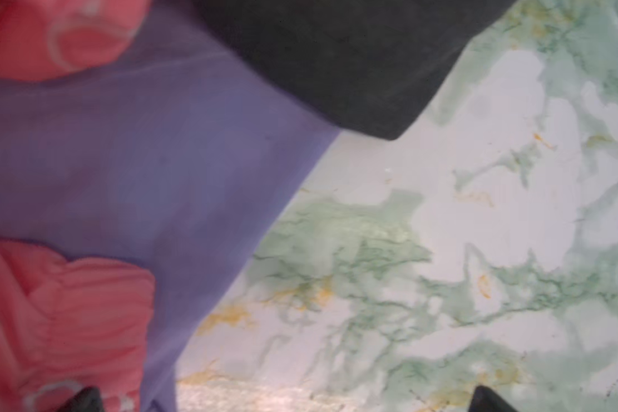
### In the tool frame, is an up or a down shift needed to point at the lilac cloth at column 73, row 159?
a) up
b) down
a

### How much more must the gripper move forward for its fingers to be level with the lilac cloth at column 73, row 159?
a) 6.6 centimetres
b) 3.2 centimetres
b

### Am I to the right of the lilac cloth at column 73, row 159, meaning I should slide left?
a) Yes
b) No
a

